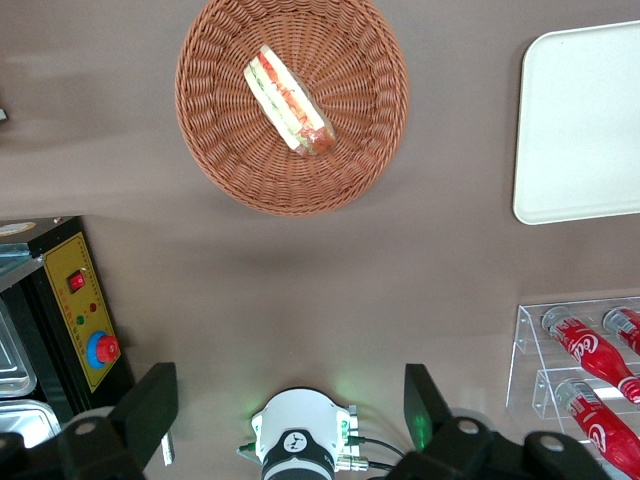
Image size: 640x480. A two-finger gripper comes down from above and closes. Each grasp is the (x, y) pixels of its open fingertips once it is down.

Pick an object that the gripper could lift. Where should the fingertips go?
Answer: [[261, 133], [316, 82]]

